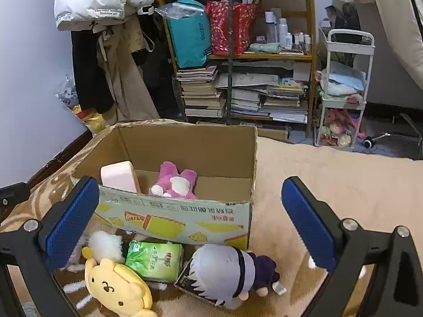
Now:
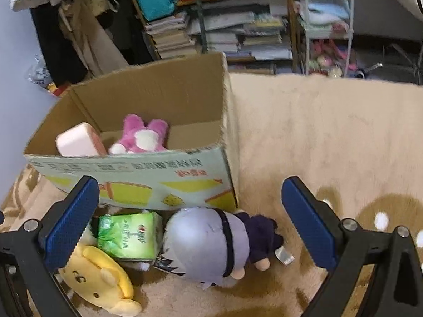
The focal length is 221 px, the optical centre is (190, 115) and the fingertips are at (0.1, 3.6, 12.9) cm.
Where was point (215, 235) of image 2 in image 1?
[232, 265]
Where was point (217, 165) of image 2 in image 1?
[244, 215]
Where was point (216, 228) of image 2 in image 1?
[233, 260]
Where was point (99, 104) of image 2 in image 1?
[139, 146]
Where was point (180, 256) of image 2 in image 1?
[202, 278]
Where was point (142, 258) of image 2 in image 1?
[164, 279]
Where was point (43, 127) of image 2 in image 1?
[89, 156]
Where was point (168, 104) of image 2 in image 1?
[201, 159]
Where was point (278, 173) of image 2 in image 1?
[282, 228]
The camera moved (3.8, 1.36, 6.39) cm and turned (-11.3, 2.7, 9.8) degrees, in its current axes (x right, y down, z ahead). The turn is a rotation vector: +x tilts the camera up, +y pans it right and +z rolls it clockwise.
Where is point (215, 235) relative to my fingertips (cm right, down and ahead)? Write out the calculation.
In image 1: (232, 265)
Lens distortion: too large to triangulate
Estimated depth: about 15.3 cm
Right of the camera: about 1.9 cm
Down from the camera: about 9.4 cm
From the fingertips = (right, down, depth) - fingertips = (1.9, 9.4, 15.3) - (0.1, 3.6, 12.9) = (1.8, 5.8, 2.4) cm
Between the fingers? no
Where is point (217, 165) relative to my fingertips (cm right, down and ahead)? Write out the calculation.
In image 1: (244, 215)
Lens distortion: too large to triangulate
Estimated depth: about 16.1 cm
Right of the camera: about 2.0 cm
Down from the camera: about 3.8 cm
From the fingertips = (right, down, depth) - fingertips = (2.0, 3.8, 16.1) - (0.1, 3.6, 12.9) = (1.9, 0.2, 3.2) cm
Between the fingers? no
